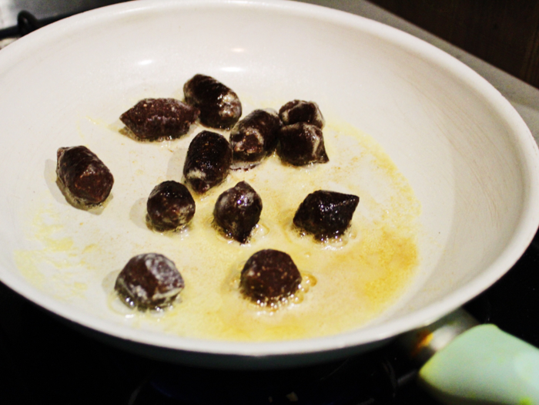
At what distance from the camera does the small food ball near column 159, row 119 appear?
14.3 inches

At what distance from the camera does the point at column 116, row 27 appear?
15.8 inches

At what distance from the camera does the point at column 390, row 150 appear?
14.6 inches

